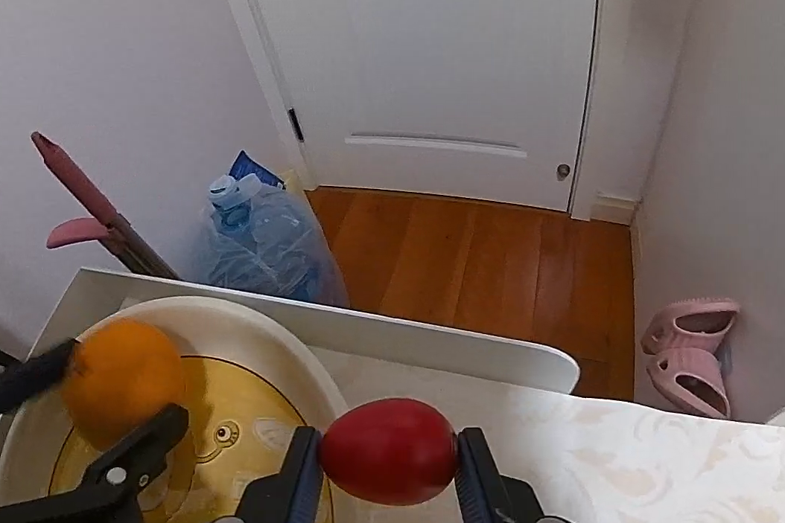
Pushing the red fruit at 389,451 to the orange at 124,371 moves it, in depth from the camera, farther
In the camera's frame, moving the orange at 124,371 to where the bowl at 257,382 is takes 1.8 inches to the right, 0.3 inches down and 1.6 inches forward.
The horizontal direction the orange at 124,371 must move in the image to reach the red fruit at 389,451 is right.
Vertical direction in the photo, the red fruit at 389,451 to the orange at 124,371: up.
